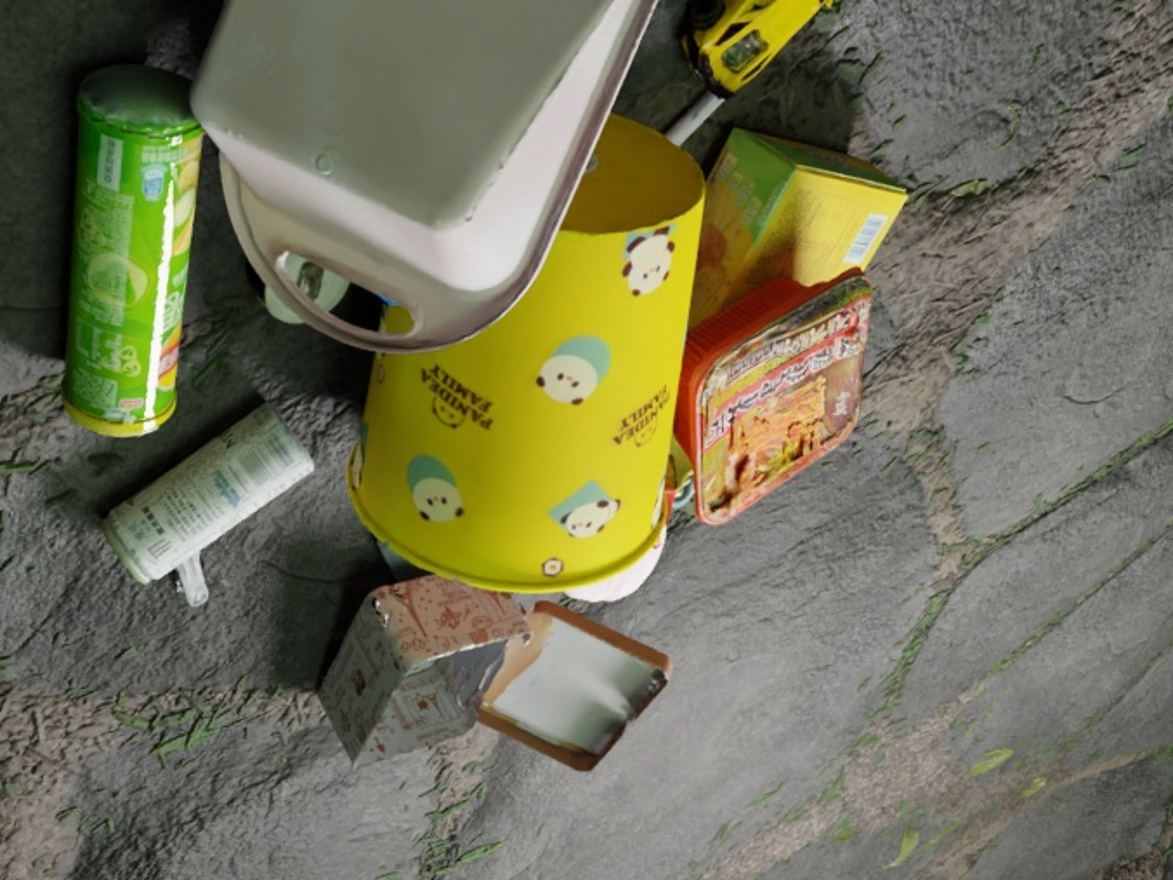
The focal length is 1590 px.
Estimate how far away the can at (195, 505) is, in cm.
110.9
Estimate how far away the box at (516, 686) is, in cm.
136.5
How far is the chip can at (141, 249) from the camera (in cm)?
92.9
